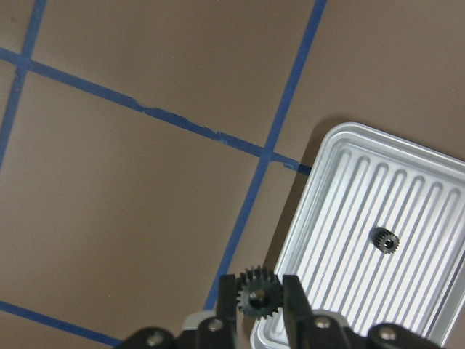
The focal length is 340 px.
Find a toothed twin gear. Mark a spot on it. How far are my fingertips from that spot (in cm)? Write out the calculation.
Where the fingertips would meet: at (259, 298), depth ≈ 16.0 cm
Toothed twin gear: at (259, 286), depth ≈ 14.6 cm
Forward = object depth − fingertip depth = 14.6 − 16.0 = -1.4 cm
Right of the fingertips ≈ -0.1 cm
Down from the fingertips ≈ -1.0 cm
Total distance = √(forward² + right² + down²) = √((-1.4)² + (-0.1)² + (-1.0)²) = 1.7 cm
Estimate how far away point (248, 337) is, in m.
0.35
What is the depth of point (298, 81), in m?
0.32
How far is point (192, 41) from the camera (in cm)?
30.9
